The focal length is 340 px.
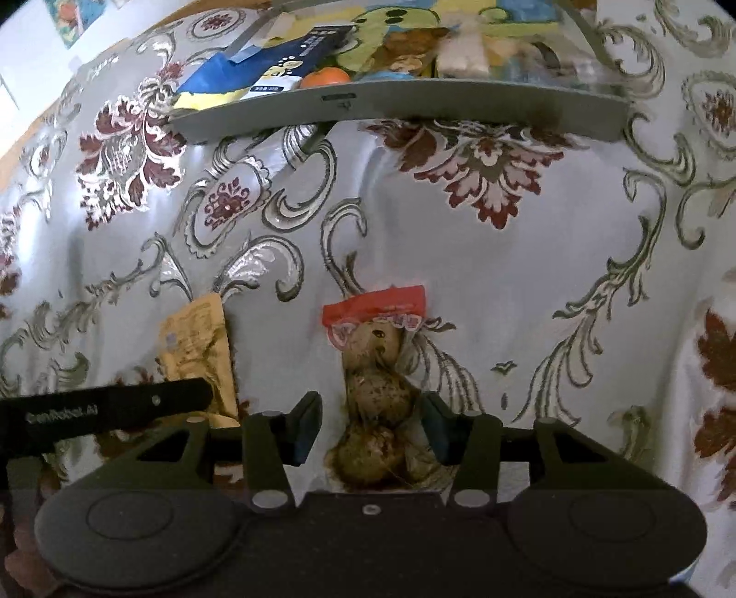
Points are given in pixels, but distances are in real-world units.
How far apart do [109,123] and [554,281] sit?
1.463 feet

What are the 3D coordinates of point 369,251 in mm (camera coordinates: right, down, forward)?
(-1, -39, 200)

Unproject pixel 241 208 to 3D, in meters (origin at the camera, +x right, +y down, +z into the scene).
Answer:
(-0.095, -0.080, 0.229)

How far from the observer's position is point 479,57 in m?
0.169

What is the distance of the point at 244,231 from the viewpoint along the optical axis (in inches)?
8.53

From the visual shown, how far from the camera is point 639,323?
140mm

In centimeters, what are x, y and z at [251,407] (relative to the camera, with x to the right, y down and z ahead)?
(-7.1, 5.4, 19.1)

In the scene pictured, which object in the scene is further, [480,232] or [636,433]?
[480,232]

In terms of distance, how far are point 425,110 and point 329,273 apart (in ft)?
0.398

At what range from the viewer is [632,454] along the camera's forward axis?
0.357 ft

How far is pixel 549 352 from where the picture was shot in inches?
6.30

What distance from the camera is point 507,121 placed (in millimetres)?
176

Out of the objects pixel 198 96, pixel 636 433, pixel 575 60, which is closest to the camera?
pixel 636 433

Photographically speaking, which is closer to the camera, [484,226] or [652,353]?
[652,353]

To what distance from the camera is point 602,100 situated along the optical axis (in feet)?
0.448

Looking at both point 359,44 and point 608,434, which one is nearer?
point 608,434

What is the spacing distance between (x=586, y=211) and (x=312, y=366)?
0.585 ft

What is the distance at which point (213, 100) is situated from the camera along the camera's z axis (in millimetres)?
255

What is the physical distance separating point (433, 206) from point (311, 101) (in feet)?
0.371

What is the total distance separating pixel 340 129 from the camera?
0.687 ft

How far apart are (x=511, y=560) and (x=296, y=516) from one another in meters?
0.037

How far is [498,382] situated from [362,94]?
0.189 meters

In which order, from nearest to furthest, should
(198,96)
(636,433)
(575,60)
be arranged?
(636,433)
(575,60)
(198,96)
